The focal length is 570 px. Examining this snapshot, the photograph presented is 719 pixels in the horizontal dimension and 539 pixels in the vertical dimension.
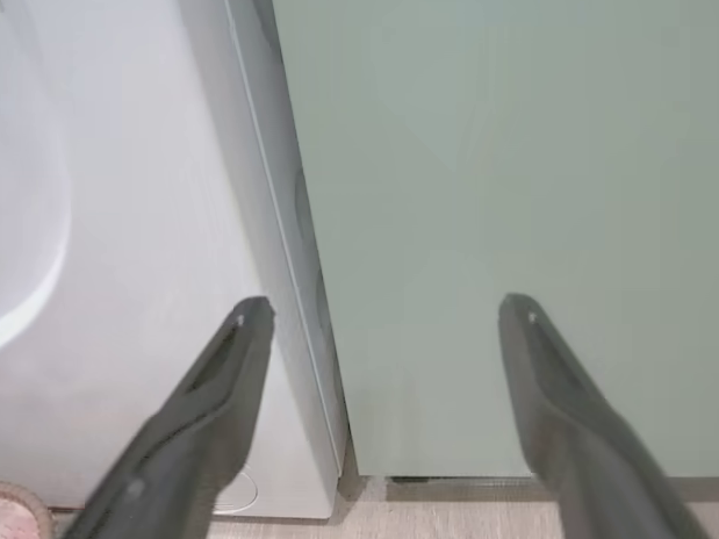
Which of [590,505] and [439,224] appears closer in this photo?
[590,505]

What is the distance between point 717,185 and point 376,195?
173mm

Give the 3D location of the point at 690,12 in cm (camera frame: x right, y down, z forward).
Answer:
(13.9, -10.8, 22.9)

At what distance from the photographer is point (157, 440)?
0.249 feet

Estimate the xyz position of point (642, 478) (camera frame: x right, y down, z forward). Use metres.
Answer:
(0.034, 0.025, 0.067)

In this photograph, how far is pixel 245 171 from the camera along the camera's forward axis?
0.294 metres

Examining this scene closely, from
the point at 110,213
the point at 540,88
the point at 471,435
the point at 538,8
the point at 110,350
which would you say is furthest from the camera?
the point at 471,435

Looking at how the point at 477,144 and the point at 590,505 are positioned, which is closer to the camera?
the point at 590,505

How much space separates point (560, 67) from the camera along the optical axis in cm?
24.9

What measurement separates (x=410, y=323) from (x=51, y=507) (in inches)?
16.19

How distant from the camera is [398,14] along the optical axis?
0.792 ft

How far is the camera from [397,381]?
396 millimetres

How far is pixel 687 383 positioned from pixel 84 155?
0.393 m

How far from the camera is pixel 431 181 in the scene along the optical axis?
29.1 centimetres

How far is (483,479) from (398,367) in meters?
0.157

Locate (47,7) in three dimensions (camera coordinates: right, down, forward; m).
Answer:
(-0.129, -0.109, 0.238)

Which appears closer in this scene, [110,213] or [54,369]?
[110,213]

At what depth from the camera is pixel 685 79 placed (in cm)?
24.7

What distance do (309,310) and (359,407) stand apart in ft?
0.318

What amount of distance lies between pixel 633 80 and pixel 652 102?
15 millimetres

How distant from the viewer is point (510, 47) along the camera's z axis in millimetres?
245

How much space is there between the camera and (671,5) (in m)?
0.228

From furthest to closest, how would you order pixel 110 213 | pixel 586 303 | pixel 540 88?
pixel 586 303 → pixel 110 213 → pixel 540 88
